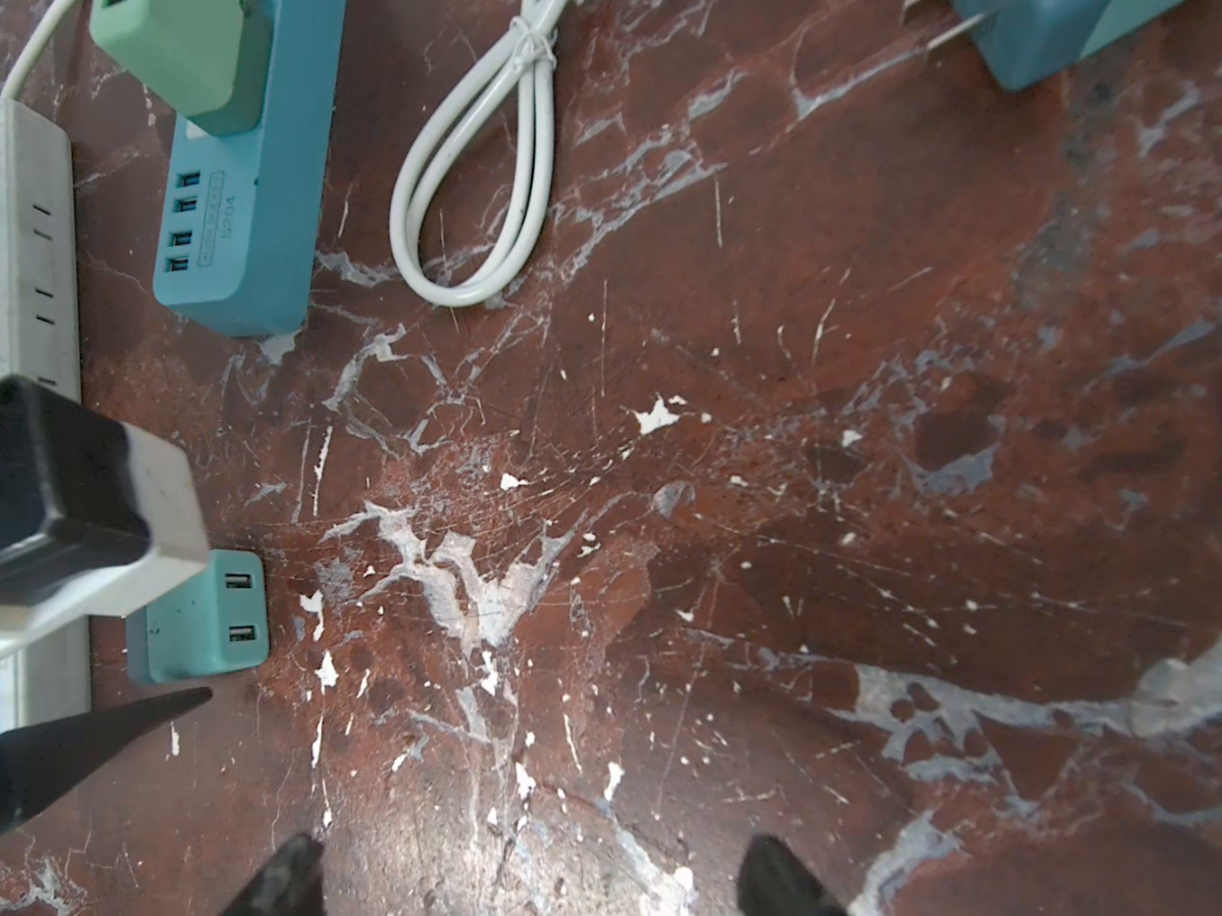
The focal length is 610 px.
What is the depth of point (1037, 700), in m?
0.14
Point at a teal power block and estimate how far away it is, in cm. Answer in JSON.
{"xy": [236, 246], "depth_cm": 21.8}
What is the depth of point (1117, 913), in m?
0.13
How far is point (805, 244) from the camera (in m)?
0.17
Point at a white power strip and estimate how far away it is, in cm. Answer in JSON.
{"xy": [2, 242], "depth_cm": 28.4}
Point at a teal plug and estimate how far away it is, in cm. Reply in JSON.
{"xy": [1036, 17], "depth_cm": 13.5}
